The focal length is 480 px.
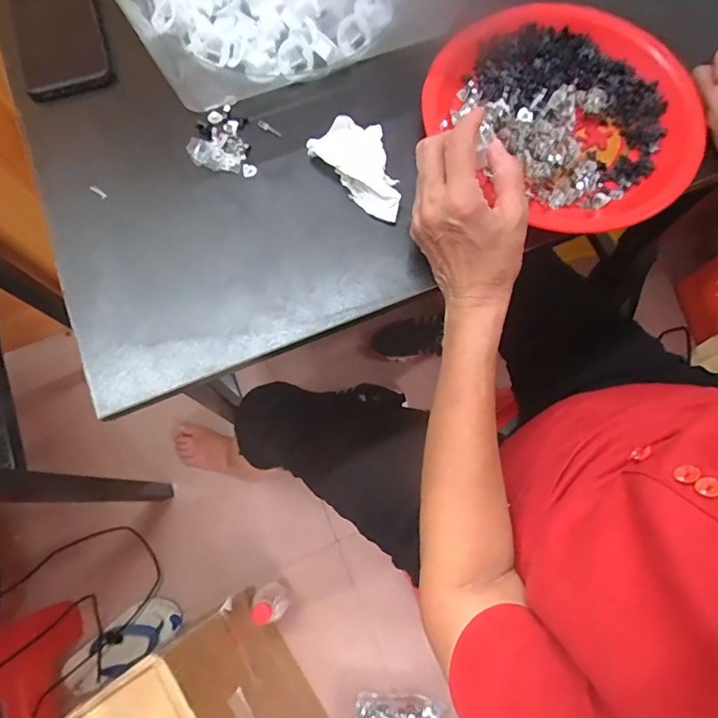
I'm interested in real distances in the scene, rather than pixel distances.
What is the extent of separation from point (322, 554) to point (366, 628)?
0.17 meters

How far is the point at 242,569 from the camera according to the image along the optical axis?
103.3 cm

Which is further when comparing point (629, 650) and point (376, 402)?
point (376, 402)

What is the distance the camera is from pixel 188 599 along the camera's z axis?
1.01 meters

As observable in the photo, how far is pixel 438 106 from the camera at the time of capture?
1.356 ft

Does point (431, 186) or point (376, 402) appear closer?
point (431, 186)

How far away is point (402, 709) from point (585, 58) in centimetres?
104.1

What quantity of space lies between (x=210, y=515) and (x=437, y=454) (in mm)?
849

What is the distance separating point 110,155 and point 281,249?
0.18m

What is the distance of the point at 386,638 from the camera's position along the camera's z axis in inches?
38.92

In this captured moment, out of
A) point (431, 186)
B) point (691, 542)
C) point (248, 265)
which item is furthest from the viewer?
point (248, 265)

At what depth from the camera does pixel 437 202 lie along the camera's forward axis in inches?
12.85

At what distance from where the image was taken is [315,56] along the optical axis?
428 mm

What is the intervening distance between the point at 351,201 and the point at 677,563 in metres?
0.33

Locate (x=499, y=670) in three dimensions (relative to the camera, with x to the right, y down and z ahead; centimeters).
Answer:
(7.6, 16.7, 26.2)

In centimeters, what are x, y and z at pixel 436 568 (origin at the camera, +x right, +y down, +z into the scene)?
(5.2, 14.0, 32.6)

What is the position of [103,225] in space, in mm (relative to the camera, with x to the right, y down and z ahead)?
(-209, -110, 395)

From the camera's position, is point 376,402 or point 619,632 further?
point 376,402

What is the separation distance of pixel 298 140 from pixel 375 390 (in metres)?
0.69

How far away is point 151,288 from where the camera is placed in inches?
15.18

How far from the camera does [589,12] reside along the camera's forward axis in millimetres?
409

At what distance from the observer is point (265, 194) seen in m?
0.41

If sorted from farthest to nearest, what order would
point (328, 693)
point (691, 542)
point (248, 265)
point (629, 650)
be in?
point (328, 693), point (248, 265), point (691, 542), point (629, 650)
